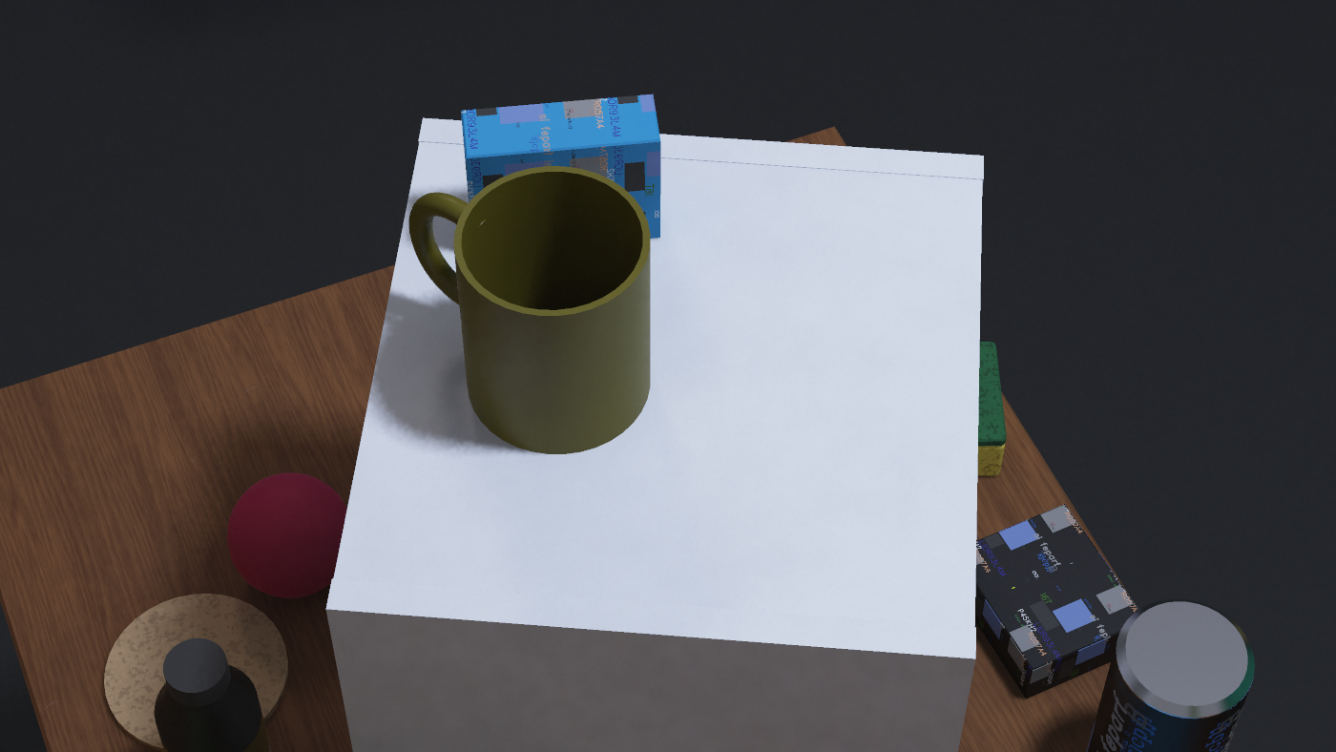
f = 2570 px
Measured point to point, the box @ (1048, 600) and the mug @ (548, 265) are 0.39 m apart.
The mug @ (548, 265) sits 1.10 m from the camera.
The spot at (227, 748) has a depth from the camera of 1.23 m.
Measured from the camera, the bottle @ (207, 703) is 1.21 m away.
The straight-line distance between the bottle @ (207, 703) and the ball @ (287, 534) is 0.14 m.
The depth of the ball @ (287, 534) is 1.34 m.
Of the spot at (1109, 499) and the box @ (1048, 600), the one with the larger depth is the spot at (1109, 499).
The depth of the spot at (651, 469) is 1.07 m.
